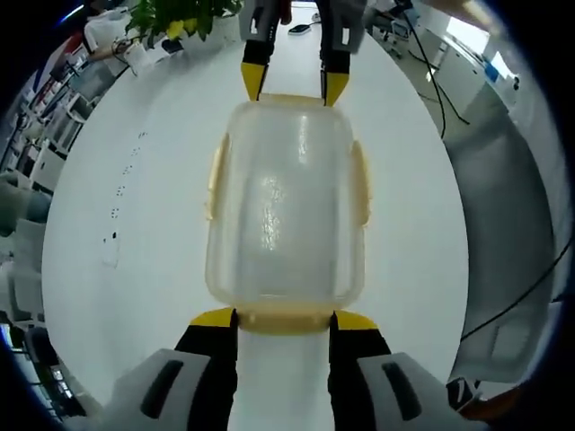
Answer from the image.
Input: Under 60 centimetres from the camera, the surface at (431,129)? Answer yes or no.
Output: yes
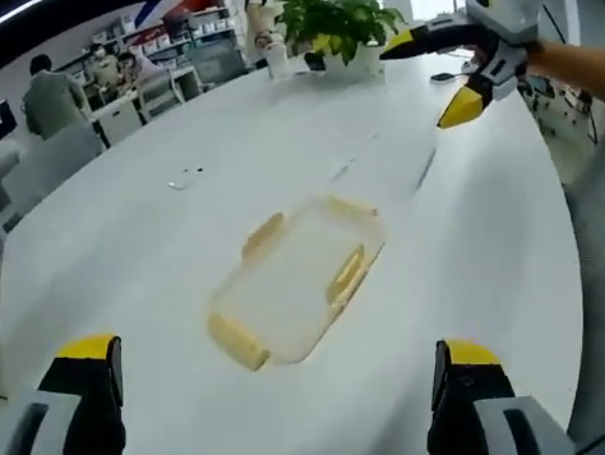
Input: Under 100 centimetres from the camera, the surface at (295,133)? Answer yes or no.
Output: yes
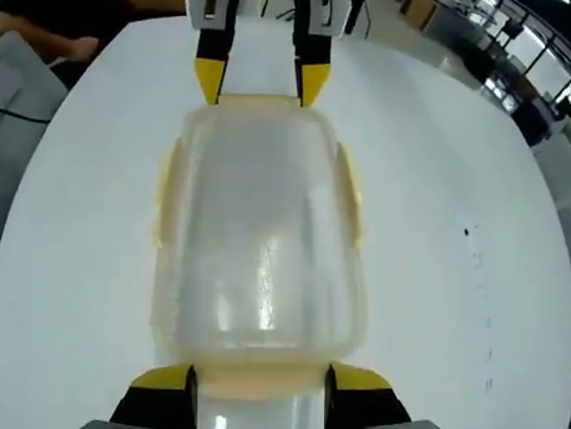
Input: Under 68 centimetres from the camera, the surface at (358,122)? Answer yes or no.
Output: yes
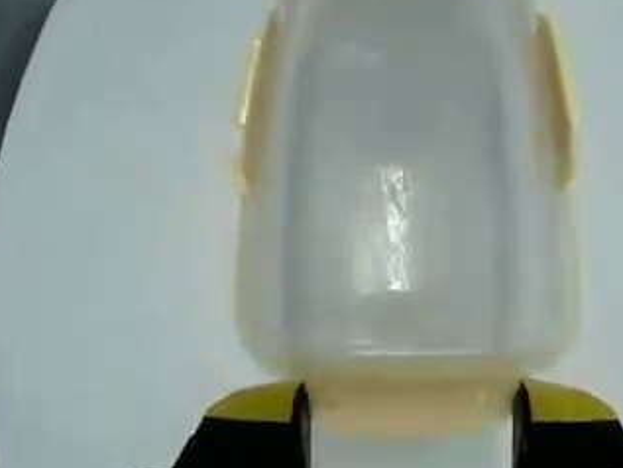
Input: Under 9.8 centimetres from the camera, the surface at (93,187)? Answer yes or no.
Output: no
